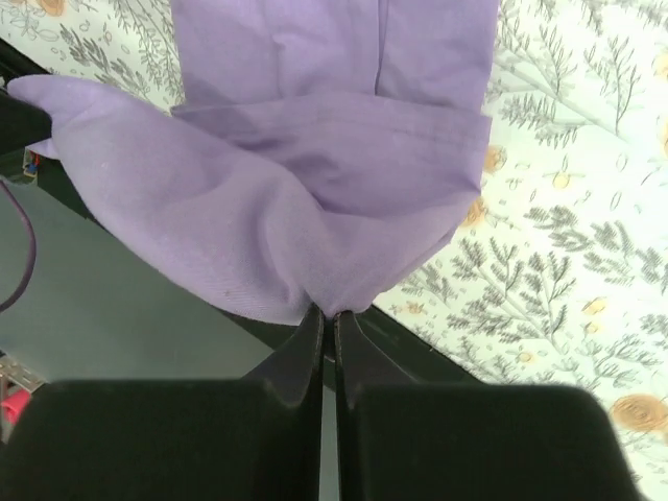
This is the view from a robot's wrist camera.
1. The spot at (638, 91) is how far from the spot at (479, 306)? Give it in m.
About 0.172 m apart.
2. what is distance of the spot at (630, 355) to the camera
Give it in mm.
It's about 300 mm away.
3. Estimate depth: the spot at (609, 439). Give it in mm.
31 mm or so.
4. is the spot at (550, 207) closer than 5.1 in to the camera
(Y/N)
N
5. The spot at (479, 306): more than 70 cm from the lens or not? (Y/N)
N
